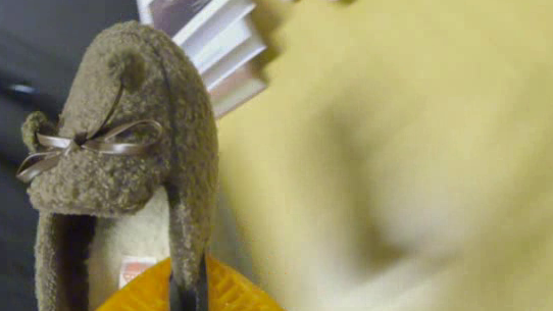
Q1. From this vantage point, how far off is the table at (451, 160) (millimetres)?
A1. About 304 millimetres

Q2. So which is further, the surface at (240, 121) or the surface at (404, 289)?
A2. The surface at (240, 121)

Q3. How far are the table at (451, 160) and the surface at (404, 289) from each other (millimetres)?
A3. About 146 millimetres

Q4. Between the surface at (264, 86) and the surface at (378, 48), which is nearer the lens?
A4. The surface at (378, 48)

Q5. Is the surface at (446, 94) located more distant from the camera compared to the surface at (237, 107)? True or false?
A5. False

